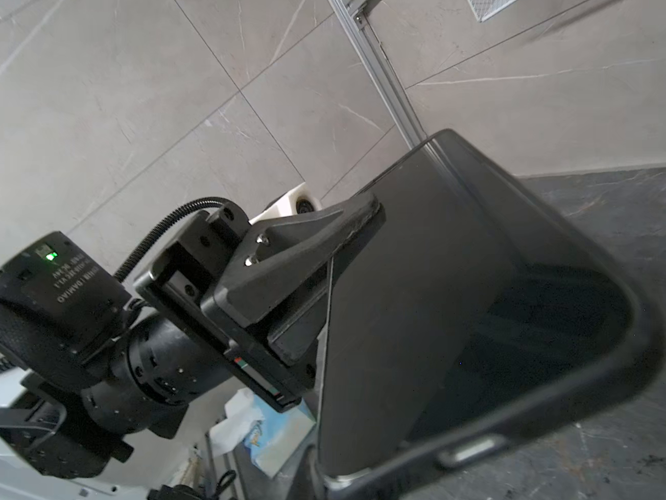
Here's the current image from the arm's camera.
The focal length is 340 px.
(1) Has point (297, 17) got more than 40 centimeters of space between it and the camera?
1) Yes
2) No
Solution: 1
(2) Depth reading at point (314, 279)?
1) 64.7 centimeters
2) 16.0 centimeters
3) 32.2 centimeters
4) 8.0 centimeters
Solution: 2
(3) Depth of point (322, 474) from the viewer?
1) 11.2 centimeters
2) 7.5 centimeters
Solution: 2
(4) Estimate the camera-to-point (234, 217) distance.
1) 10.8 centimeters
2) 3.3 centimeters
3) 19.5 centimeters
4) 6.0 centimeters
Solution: 3
